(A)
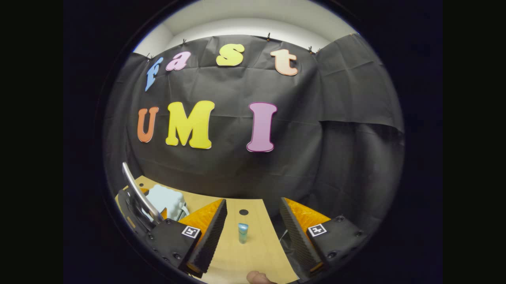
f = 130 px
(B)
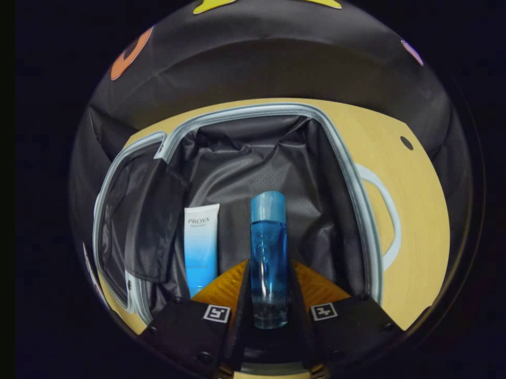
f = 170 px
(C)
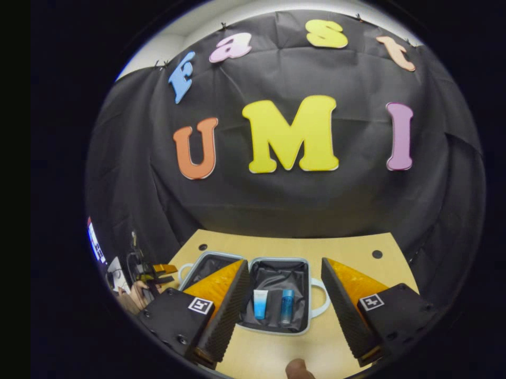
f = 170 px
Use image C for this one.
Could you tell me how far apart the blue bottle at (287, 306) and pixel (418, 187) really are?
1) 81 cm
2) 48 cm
1) 81 cm
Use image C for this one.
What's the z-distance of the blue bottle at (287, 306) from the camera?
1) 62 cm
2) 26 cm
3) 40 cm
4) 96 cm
3) 40 cm
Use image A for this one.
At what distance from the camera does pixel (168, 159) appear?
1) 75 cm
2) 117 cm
1) 75 cm
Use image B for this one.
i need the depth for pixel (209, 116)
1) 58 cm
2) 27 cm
2) 27 cm
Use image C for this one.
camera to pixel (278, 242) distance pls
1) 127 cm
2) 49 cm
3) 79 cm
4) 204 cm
3) 79 cm
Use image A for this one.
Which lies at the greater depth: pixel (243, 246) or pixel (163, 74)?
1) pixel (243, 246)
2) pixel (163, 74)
2) pixel (163, 74)
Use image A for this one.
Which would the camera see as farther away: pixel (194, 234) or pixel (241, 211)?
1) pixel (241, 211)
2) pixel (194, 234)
1) pixel (241, 211)
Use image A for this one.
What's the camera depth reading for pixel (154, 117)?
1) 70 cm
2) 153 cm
1) 70 cm
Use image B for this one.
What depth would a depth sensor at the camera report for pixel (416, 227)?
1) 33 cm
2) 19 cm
2) 19 cm
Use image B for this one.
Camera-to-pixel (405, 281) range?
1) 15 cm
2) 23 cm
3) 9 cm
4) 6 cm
1) 15 cm
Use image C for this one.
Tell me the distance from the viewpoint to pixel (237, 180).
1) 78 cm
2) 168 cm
1) 78 cm
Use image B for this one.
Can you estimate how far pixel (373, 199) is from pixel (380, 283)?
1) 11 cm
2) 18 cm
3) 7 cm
2) 18 cm
